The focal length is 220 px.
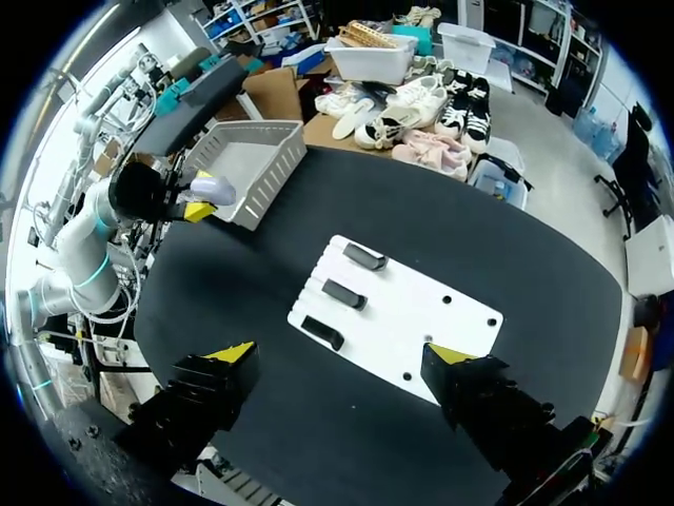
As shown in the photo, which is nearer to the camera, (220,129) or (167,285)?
(167,285)

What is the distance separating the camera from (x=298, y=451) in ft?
0.897

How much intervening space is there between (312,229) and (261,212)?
0.379 feet

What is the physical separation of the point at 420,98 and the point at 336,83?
117.2 centimetres

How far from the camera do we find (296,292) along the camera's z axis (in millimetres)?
354

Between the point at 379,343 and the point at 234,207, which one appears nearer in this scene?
the point at 379,343

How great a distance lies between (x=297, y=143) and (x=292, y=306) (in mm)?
319

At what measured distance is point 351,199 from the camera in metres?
0.383

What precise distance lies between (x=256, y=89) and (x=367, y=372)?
171.9 cm

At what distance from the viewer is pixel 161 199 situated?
21.8cm

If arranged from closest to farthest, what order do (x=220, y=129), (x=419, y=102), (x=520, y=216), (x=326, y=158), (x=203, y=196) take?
(x=203, y=196) < (x=520, y=216) < (x=326, y=158) < (x=220, y=129) < (x=419, y=102)

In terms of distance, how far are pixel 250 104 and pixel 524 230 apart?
153.6cm

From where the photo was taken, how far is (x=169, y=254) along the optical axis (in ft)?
1.548

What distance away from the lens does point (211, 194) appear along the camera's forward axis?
0.652 feet

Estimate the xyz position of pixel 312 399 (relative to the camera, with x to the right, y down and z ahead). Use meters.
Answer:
(-0.046, 0.209, 0.299)

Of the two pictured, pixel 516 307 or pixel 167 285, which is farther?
pixel 167 285

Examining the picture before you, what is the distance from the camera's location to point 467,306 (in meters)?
0.280

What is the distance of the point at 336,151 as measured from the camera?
428 millimetres

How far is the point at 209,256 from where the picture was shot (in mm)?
426

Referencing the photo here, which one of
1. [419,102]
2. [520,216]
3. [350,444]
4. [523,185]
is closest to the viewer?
[350,444]

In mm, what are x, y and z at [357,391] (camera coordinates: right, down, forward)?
(23, 187, 289)

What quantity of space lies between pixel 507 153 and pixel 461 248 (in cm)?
146.3

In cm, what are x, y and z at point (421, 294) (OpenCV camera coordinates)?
(11.4, 4.3, 30.1)
